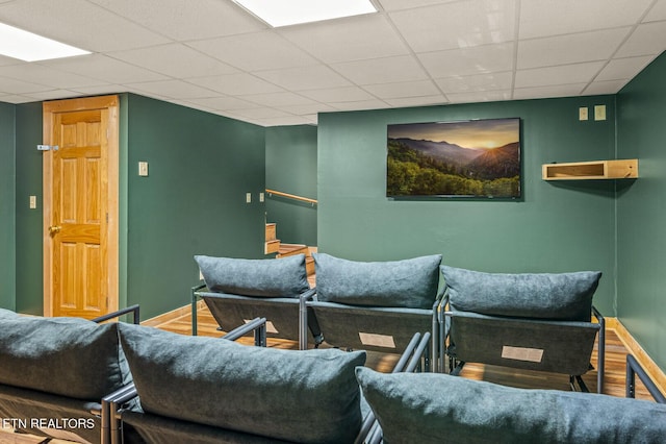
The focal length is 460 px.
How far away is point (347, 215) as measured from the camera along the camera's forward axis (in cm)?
543

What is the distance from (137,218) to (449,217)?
125 inches

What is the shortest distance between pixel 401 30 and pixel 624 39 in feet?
4.51

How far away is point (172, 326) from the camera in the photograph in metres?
4.61

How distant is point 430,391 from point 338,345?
68.6 inches

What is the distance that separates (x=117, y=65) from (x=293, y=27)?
1546 millimetres

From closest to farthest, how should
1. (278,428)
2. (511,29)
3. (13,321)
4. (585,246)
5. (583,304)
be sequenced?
(278,428) < (13,321) < (583,304) < (511,29) < (585,246)

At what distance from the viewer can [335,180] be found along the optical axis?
5461 millimetres

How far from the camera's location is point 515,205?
4.77 metres

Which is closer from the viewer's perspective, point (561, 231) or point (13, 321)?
point (13, 321)

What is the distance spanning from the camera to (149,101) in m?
4.56

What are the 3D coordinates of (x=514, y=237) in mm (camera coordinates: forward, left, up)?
(4777, -1866, -155)

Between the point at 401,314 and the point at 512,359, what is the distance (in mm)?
613

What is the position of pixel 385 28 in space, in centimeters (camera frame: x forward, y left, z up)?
(264, -30, 110)

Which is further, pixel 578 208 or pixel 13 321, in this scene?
pixel 578 208

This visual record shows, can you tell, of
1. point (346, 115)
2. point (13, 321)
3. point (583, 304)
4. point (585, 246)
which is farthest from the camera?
point (346, 115)

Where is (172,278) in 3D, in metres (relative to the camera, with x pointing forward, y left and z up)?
(4.94, 1.71, -0.60)

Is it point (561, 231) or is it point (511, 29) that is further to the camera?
point (561, 231)

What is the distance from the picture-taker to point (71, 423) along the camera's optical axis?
4.93 ft

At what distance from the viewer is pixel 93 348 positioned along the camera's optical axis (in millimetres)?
1438

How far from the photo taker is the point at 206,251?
18.0 feet

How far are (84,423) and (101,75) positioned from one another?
9.93 feet

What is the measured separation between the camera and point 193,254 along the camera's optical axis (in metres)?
5.27
